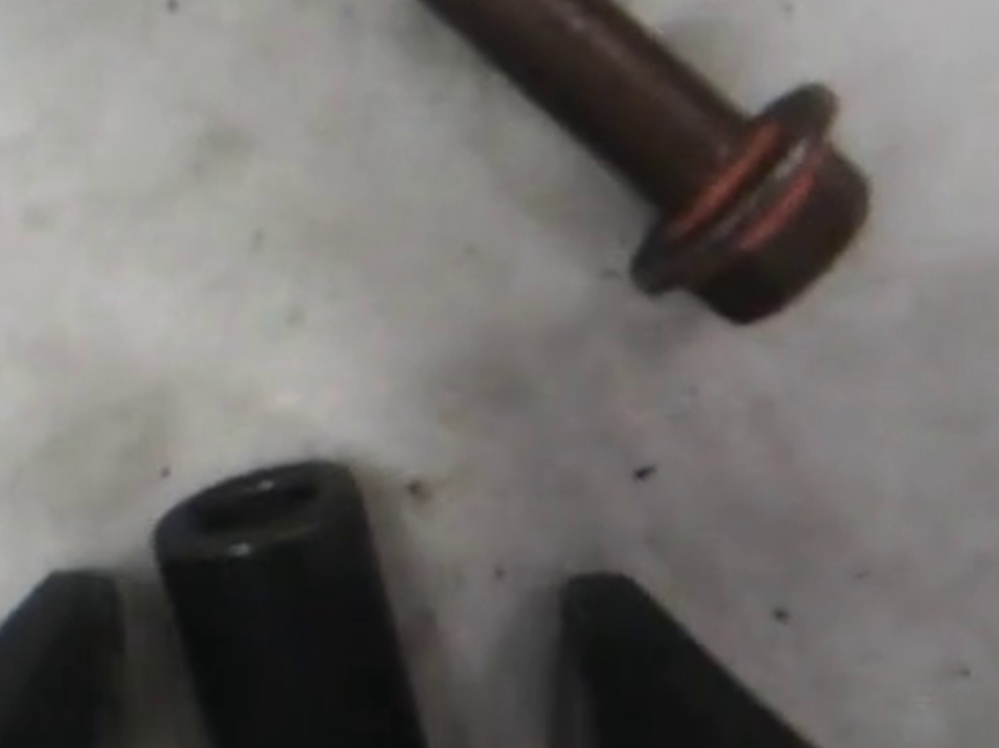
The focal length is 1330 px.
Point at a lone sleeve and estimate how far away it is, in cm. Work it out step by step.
Location: (301, 692)
Endpoints: (206, 723), (405, 665)
Size in pixels = sqrt((405 - 206)^2 + (723 - 665)^2) = 207 px
Physical size: about 1.8 cm
Distance = focal length * physical size / size in pixels = 1330 * 1.8 / 207 = 11.6 cm
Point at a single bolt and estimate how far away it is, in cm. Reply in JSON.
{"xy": [569, 34], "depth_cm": 10.3}
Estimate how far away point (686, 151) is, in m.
0.10
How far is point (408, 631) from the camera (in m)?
0.12
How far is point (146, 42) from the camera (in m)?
0.11
